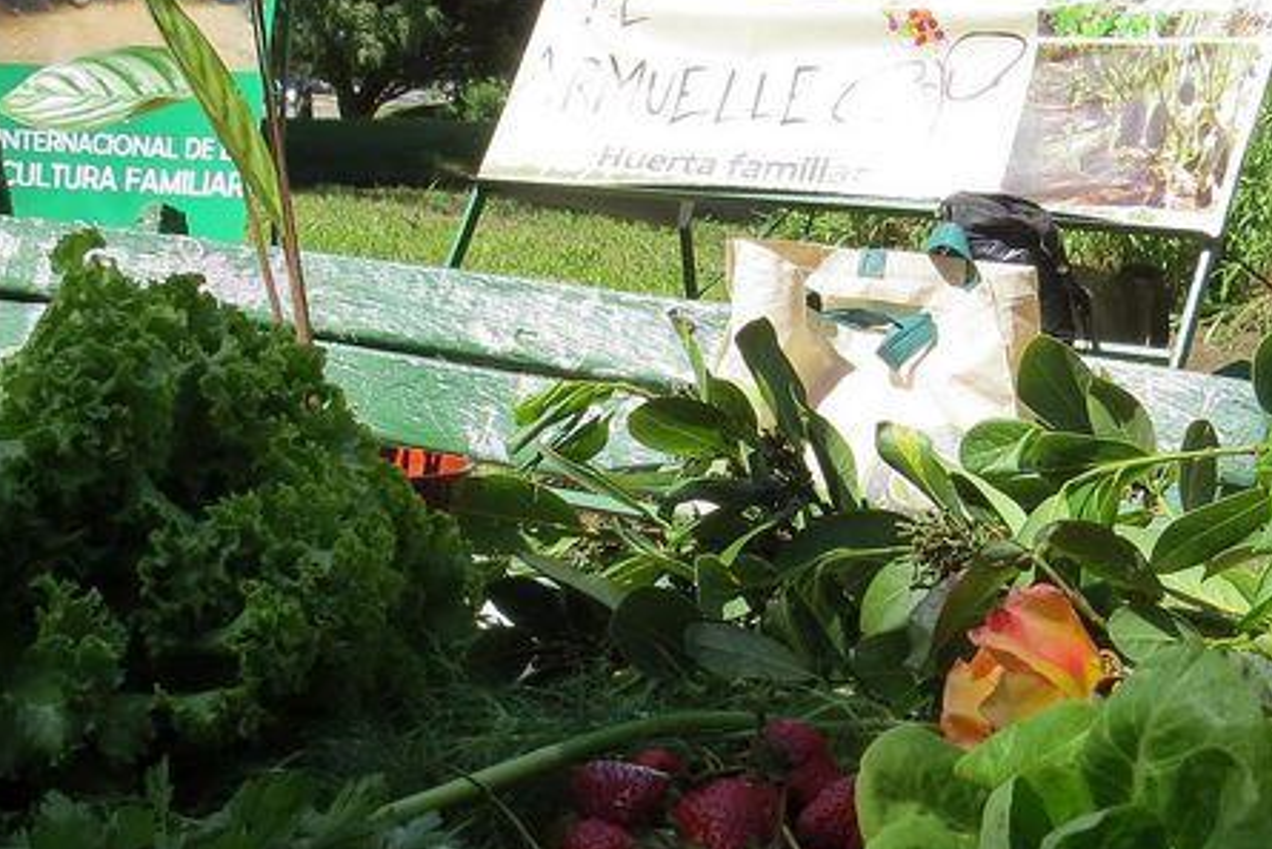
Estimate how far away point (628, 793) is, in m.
1.472
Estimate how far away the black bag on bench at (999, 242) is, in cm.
327.0
